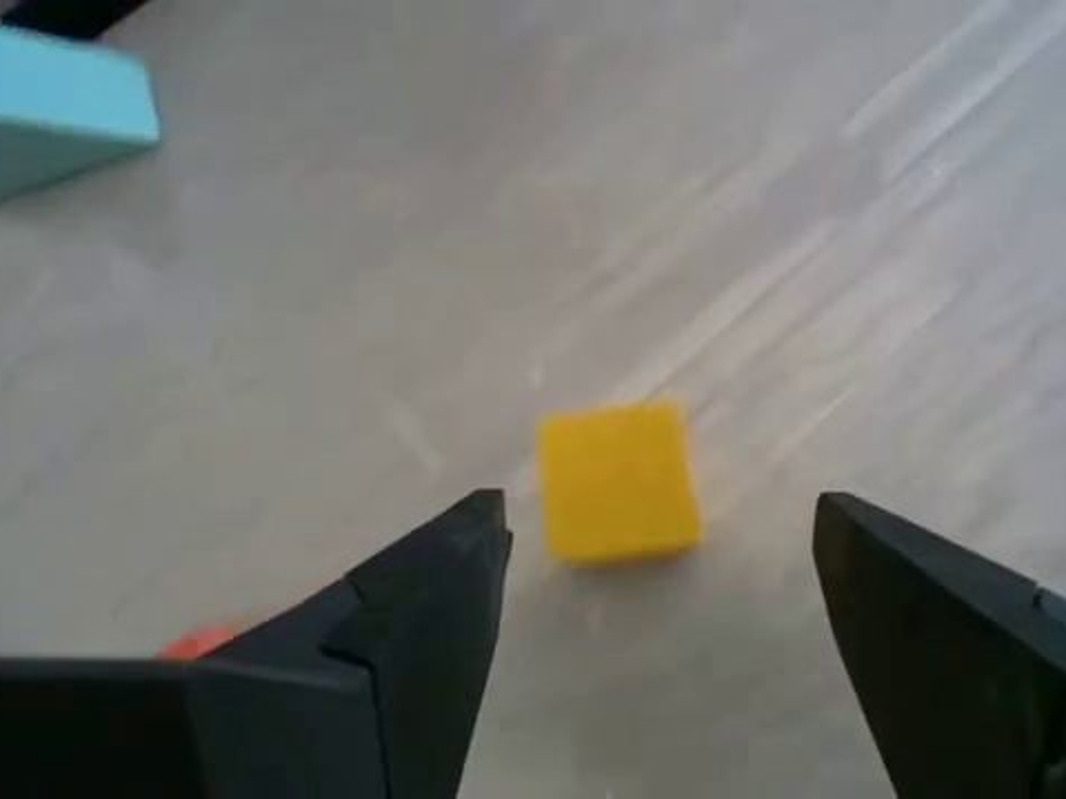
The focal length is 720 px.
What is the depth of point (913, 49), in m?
0.188
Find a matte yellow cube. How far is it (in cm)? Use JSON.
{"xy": [618, 480], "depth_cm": 14.9}
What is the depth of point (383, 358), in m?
0.184
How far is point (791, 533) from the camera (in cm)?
16.4
